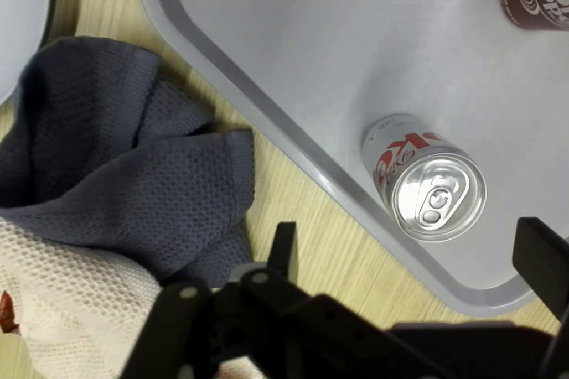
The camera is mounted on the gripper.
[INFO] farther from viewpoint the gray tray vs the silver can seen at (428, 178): The gray tray
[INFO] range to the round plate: 265 millimeters
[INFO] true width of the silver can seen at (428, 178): 50 millimeters
